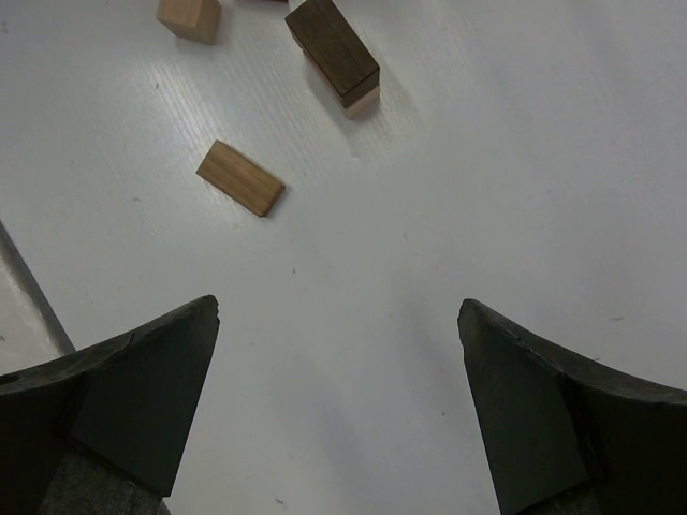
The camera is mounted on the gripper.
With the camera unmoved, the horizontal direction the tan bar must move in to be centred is right.
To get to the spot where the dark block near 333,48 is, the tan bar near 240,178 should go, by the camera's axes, 70 millimeters right, 70 millimeters up and 54 millimeters back.
